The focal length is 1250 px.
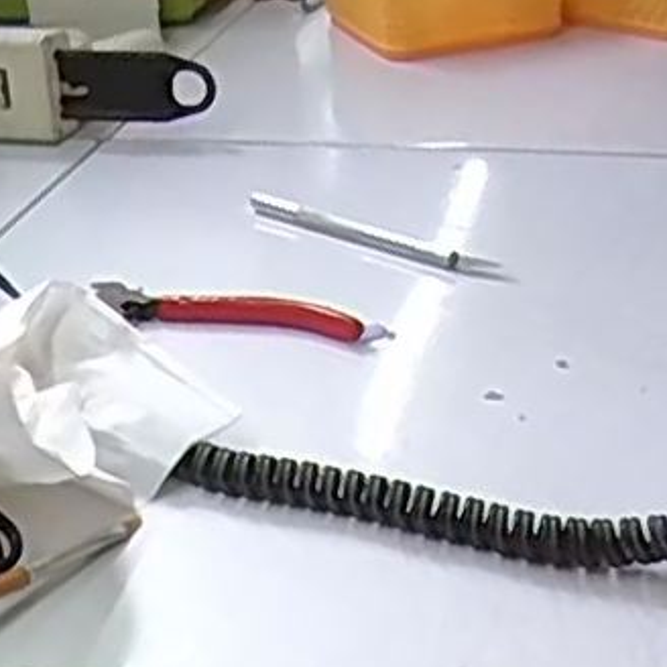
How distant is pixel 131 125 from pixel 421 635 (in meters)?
0.427

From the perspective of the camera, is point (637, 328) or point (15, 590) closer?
point (15, 590)

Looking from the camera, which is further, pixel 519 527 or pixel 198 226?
pixel 198 226

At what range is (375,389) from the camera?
47.8cm

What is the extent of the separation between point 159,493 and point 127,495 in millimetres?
10

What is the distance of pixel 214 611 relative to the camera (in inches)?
14.06

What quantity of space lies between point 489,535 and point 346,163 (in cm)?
33.0

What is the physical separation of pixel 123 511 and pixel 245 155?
0.318m

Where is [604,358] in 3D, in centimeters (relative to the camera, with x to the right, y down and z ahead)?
(10.0, 0.9, 45.7)

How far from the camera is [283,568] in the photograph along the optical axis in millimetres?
369

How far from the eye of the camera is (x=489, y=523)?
0.365 meters

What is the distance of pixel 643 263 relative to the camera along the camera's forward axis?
51.9 cm

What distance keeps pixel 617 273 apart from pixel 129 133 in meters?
0.303

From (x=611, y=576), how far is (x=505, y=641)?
1.67 inches

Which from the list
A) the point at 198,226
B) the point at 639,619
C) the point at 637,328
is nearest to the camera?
the point at 639,619

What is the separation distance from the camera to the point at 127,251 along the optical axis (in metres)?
0.714

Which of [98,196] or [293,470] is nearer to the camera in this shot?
[293,470]

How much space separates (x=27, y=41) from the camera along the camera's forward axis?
0.676 m

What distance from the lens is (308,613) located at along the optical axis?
0.352 metres

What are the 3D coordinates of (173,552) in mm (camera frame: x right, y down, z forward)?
(-48, 66, 379)

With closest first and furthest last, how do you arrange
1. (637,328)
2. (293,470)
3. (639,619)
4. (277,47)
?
(639,619), (293,470), (637,328), (277,47)

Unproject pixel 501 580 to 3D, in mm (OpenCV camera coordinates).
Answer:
(48, 71, 355)

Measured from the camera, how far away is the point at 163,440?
1.313 ft
